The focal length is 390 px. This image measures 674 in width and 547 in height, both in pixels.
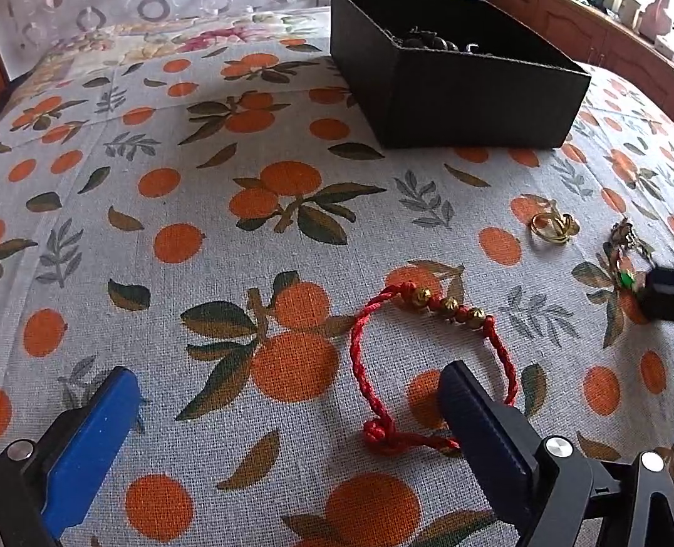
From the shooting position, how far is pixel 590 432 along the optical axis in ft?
0.37

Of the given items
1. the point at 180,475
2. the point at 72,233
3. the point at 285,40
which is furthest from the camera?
the point at 285,40

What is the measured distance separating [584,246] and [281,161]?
0.517 feet

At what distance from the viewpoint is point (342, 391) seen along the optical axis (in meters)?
0.12

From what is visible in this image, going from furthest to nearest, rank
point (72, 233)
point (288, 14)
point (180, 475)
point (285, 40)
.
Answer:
point (288, 14) → point (285, 40) → point (72, 233) → point (180, 475)

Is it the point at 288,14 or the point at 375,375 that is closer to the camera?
the point at 375,375

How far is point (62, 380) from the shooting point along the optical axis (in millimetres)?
106

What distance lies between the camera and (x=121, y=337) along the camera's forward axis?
11.9 cm

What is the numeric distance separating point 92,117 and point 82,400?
0.19 m

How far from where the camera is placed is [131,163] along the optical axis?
0.565 ft

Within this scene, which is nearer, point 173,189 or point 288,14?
point 173,189

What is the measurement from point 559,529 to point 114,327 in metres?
0.14

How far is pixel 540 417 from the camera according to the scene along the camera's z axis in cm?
11.6

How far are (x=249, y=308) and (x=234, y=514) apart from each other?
0.228 ft

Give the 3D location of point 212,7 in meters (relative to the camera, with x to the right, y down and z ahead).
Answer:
(-0.582, -1.329, 1.516)

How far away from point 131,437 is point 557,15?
1.82m

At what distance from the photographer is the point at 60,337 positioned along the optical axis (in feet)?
0.38

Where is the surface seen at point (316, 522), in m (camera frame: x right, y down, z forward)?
(-0.004, 0.071, 0.093)

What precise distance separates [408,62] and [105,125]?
179 millimetres

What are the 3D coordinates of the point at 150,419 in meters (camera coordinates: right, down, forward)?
(-0.057, 0.047, 0.105)

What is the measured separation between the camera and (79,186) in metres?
0.16

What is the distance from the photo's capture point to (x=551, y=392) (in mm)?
121

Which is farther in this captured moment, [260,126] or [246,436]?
[260,126]
